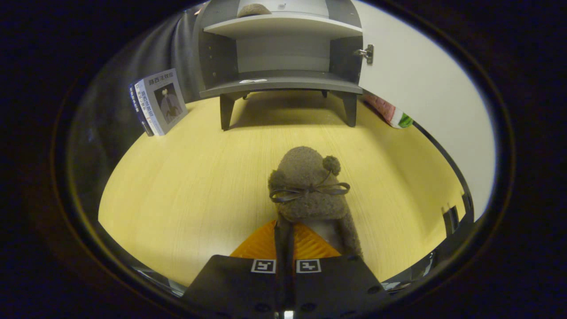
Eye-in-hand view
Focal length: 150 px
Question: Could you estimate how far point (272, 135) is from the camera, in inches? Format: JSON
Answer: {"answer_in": 12.1}

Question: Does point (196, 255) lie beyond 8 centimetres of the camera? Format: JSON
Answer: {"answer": true}

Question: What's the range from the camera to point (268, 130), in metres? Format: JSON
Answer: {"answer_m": 0.322}

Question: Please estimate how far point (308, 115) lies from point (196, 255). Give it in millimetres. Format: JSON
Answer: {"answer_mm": 428}

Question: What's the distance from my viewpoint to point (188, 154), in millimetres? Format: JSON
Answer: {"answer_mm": 265}

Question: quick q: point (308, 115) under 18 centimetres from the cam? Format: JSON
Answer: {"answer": false}

